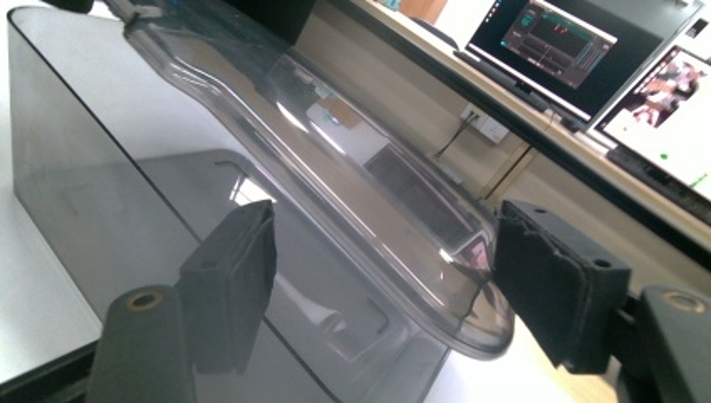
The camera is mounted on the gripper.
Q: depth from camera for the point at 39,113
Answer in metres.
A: 0.154 metres
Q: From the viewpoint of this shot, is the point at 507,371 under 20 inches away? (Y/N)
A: Y
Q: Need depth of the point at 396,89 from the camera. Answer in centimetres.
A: 145.1 centimetres
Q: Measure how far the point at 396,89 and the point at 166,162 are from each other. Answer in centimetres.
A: 128.3 centimetres
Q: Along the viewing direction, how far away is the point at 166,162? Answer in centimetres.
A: 27.9 centimetres
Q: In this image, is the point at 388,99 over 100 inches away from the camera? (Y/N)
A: N
